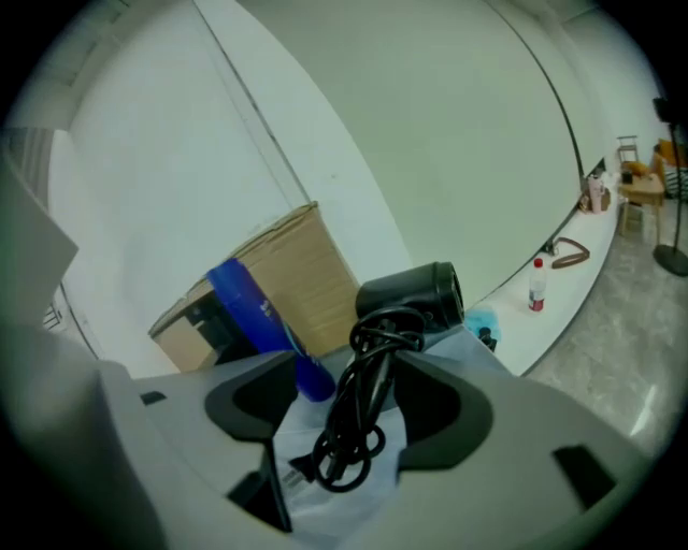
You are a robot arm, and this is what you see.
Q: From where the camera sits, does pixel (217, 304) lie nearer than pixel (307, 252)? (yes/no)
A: yes
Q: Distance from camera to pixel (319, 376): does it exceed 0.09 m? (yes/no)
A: yes
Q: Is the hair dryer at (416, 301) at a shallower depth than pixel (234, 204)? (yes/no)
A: yes
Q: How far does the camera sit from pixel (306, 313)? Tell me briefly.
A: Pixel (306, 313) sits about 0.251 m away.
